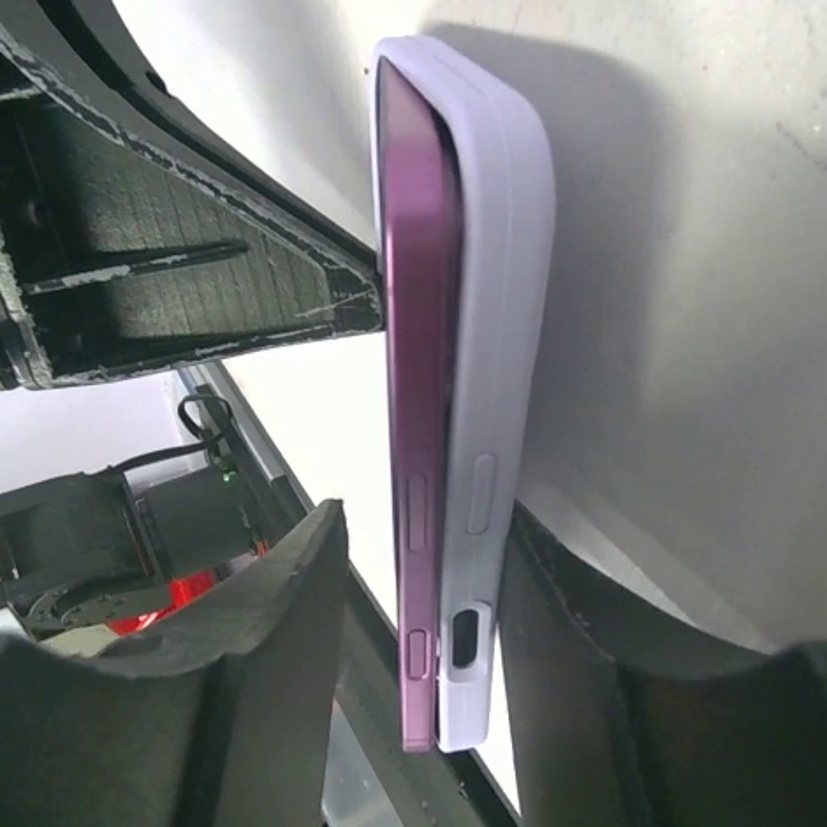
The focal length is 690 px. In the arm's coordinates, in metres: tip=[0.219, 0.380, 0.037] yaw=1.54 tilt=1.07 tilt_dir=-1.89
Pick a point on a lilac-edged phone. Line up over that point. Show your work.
Lilac-edged phone: at (417, 183)
Going straight down, the gripper lands at: (516, 474)
Offset right in the image ≈ 0.021 m, ignoring height (the point only appears left of the landing spot because of the viewpoint)
Offset up in the image ≈ 0.077 m
Image right, in the arm's axes = (cos(yaw), sin(yaw)) = (cos(1.54), sin(1.54)) = (0.031, 1.000)
Image up, in the arm's axes = (-sin(yaw), cos(yaw)) = (-1.000, 0.031)
Move = offset right * image right + offset up * image up = 0.021 * (0.031, 1.000) + 0.077 * (-1.000, 0.031) = (-0.076, 0.023) m
Goal = tip + move = (0.219, 0.380) + (-0.076, 0.023) = (0.143, 0.403) m
Distance to move = sqrt((-0.076)^2 + 0.023^2) = 0.079 m
Lined up before moving (within 0.02 m)? 0.079 >= 0.02, so no
